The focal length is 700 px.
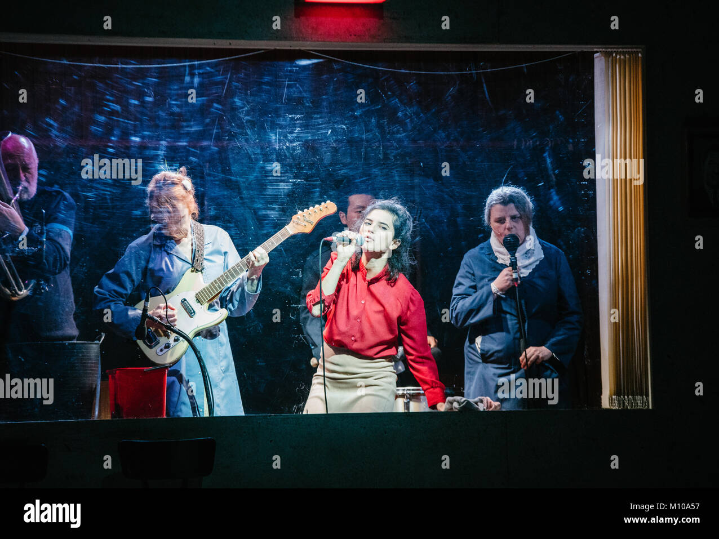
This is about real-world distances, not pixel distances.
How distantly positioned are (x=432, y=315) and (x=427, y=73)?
1.64 m

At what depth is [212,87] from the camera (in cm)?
462

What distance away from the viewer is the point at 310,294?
461 cm

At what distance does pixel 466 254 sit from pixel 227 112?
185 cm

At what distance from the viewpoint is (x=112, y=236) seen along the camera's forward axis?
14.9ft

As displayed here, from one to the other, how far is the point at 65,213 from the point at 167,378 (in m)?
1.26

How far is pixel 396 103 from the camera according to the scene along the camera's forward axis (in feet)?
15.4

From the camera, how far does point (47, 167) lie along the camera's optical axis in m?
4.52

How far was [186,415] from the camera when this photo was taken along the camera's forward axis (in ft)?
14.8

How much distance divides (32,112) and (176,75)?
0.95 meters

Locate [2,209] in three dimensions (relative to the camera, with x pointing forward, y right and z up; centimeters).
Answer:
(450, -230, 39)

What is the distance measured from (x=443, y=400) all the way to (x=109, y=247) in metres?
2.41

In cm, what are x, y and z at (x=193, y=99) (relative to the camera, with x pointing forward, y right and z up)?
(460, -110, 112)

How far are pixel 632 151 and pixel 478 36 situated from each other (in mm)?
1317

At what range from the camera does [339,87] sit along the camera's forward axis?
4.67 metres

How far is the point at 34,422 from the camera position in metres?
4.45

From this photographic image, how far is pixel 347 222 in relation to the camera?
15.3 feet

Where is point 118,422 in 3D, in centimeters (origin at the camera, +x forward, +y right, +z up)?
(450, -156, -99)
